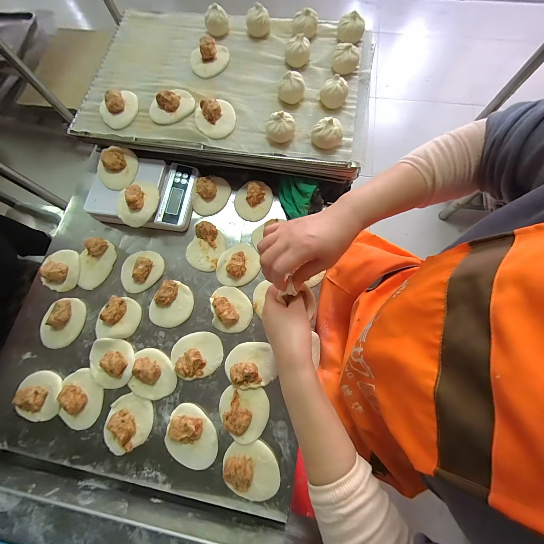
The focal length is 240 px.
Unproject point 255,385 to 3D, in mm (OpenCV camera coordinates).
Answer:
(-29, 204, 431)

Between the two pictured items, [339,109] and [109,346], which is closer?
[109,346]

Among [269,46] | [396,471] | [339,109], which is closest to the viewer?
[396,471]

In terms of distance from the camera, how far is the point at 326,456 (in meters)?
0.24

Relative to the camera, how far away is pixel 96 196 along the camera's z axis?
0.52 metres

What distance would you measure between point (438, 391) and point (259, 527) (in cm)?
38.8

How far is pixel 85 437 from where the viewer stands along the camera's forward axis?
16.87 inches

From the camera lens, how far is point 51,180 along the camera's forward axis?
1.80 metres

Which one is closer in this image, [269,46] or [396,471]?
[396,471]

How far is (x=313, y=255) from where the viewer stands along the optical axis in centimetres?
29.8

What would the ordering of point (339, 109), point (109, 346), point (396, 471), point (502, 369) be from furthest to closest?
point (339, 109), point (109, 346), point (396, 471), point (502, 369)

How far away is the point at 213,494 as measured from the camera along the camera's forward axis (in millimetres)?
418

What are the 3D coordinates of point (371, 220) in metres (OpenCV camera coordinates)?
(0.133, -0.069, 0.322)

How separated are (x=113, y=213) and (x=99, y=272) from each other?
129 mm

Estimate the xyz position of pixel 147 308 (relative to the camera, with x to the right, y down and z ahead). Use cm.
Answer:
(-25.5, 7.6, 49.2)

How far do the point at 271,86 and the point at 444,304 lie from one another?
21.78 inches

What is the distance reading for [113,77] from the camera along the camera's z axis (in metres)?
0.56

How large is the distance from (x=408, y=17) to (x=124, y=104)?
2.46 metres

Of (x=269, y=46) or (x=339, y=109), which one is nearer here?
(x=339, y=109)

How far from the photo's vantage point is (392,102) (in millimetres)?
1607

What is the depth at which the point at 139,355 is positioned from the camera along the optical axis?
45.9 cm

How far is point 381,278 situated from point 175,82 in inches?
24.58

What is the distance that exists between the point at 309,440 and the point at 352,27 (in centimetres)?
77.9
